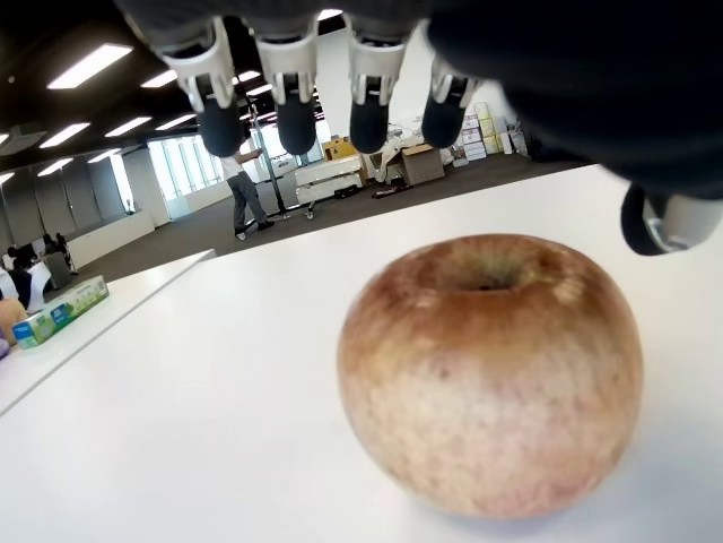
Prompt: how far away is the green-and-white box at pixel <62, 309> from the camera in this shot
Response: 0.528 metres

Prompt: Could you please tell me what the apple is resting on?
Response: The apple is on a white table.

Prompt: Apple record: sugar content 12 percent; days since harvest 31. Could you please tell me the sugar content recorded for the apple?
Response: The apple's recorded sugar content is 12 percent.

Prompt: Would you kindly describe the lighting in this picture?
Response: Bright, with ceiling lights and daylight from windows.

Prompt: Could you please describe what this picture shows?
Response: A robotic hand is poised above a reddish-brown apple on a white surface, with a large office-like room and a person in the background.

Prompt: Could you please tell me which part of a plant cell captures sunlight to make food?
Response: The chloroplast

